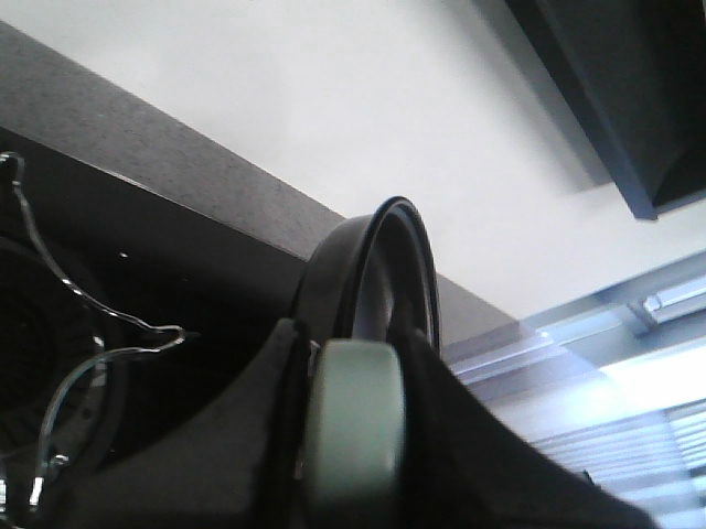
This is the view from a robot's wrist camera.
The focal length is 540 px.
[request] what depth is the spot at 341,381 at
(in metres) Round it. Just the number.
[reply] 0.09
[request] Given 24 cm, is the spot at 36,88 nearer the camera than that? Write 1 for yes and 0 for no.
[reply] 0
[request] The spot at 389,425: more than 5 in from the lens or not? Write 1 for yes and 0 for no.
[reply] 0
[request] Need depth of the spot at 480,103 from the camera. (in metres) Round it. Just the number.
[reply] 0.56
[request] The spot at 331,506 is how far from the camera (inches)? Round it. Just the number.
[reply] 3
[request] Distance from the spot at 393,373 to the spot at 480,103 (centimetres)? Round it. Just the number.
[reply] 51
